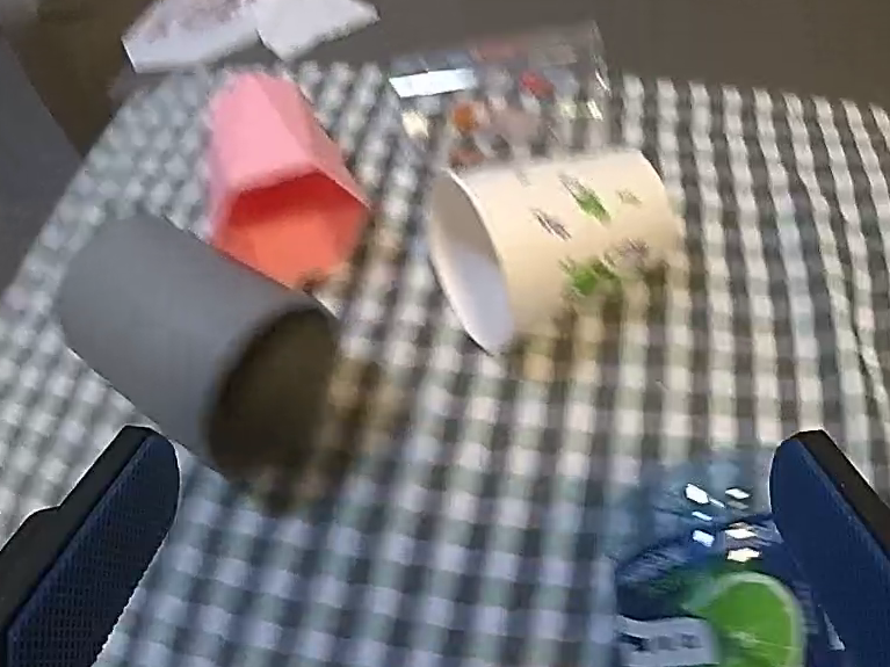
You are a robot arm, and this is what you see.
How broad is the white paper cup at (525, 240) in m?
The physical width of the white paper cup at (525, 240) comes out to 0.056m.

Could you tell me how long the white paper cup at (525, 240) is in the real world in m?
A ruler laid along the white paper cup at (525, 240) would read about 0.101m.

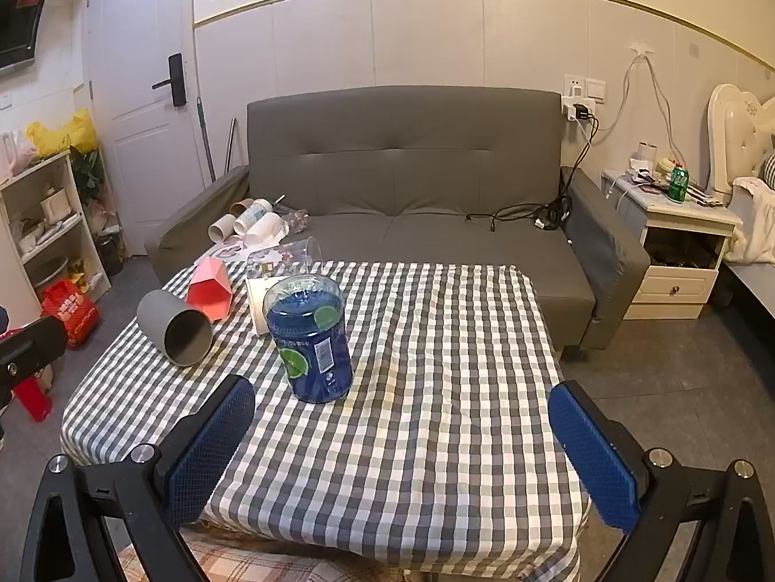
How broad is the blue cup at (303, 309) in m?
The physical width of the blue cup at (303, 309) comes out to 0.061m.

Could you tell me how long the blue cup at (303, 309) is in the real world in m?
A ruler laid along the blue cup at (303, 309) would read about 0.122m.

